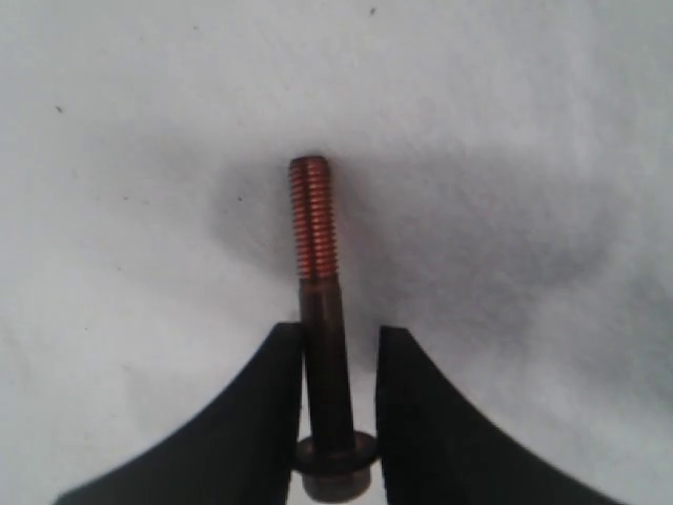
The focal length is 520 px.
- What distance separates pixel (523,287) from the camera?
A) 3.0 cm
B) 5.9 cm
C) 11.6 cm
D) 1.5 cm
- C)
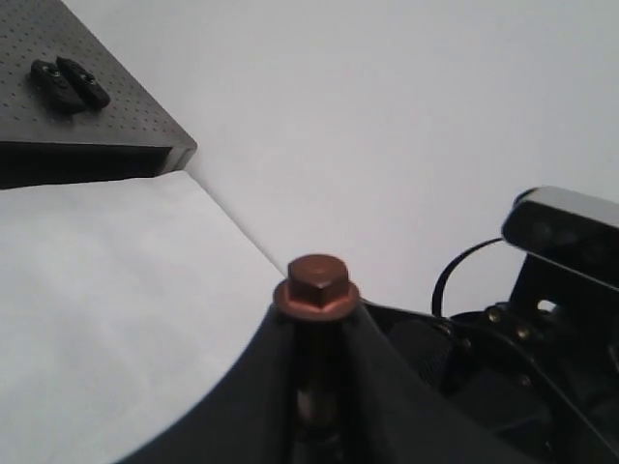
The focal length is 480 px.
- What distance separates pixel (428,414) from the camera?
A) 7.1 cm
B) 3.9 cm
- A)
